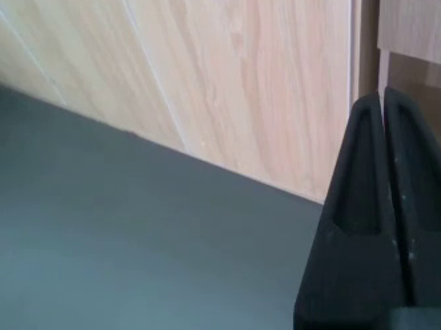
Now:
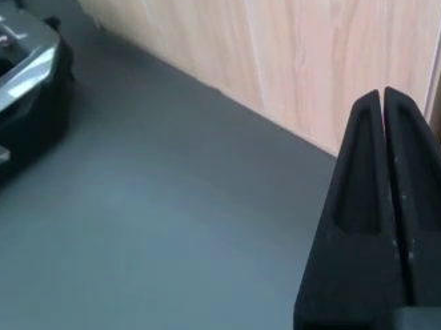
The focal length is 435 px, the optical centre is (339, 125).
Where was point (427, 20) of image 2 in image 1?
[334, 43]
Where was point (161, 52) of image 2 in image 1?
[61, 101]
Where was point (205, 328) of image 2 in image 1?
out of view
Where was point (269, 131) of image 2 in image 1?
[195, 169]
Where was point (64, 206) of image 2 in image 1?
out of view
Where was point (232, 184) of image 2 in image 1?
[161, 235]
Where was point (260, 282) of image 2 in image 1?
out of view
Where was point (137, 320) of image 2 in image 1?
out of view
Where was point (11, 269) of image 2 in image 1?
out of view
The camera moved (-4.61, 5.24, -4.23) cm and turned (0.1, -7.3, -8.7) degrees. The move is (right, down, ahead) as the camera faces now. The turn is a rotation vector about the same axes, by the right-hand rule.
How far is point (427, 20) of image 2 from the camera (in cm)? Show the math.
Same point in image 1: (334, 43)
Lens distortion: small
Corrected for the turn = (334, 43) rotated by (-0.1, 7.3, 8.7) degrees = (402, 48)
Parallax in y = 48 - 20 = 28 px
Pixels from centre = 48 - 125 = -77 px
Depth = (focal length * move down - pixels from centre * move ahead) / parallax = (435 * 5.24 - (-77) * (-4.23)) / 28 = (2279.4 - 325.71) / 28 = 1953.69 / 28 = 69.8 cm
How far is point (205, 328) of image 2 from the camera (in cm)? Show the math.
Same point in image 1: out of view, so can't triangulate
Estimated depth: about 87.5 cm
